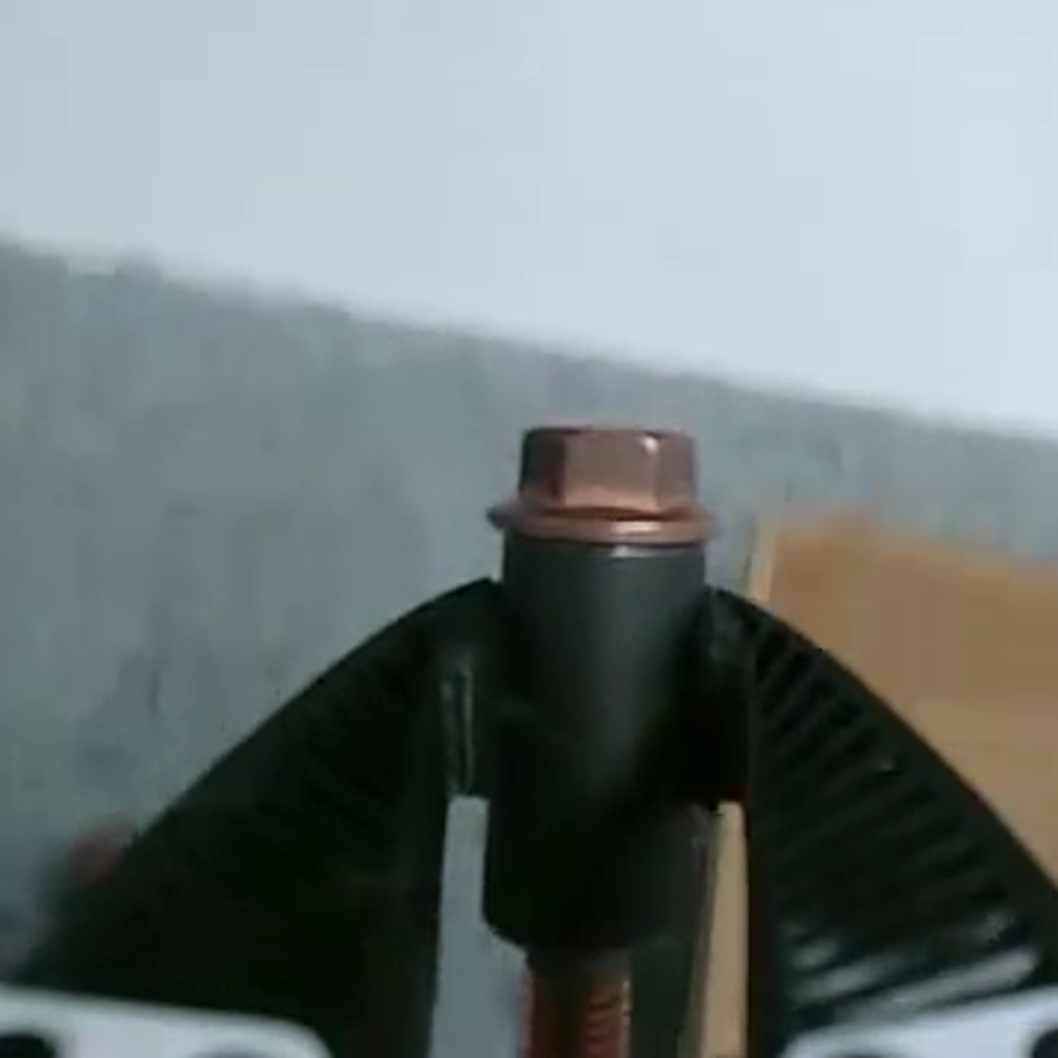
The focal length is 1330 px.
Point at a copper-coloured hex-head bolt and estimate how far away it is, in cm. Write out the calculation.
Location: (590, 484)
Edge pixels: (520, 486), (696, 486)
Apparent size = 696 - 520 = 176 px
Actual size ≈ 1.6 cm
Distance from the camera = focal length * actual size / apparent size = 1330 * 1.6 / 176 = 12.1 cm
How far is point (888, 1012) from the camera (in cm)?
7.3
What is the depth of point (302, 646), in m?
0.325
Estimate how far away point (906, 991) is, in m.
0.075
